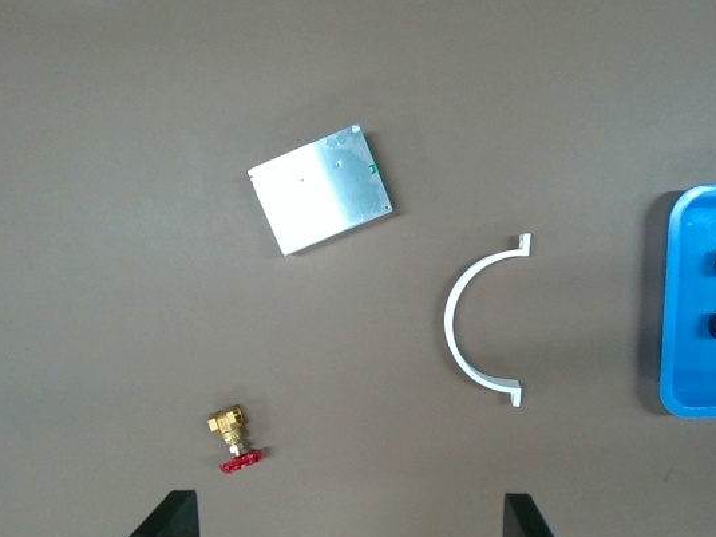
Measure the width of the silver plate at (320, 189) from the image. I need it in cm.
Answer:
Close to 13.0cm.
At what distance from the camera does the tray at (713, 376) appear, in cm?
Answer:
61.7cm from the camera.
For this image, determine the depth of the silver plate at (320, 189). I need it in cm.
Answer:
Looks like 55.8cm.
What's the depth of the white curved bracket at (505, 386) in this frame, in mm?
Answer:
Its depth is about 606mm.
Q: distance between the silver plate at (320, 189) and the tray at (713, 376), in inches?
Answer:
Just about 20.2in.
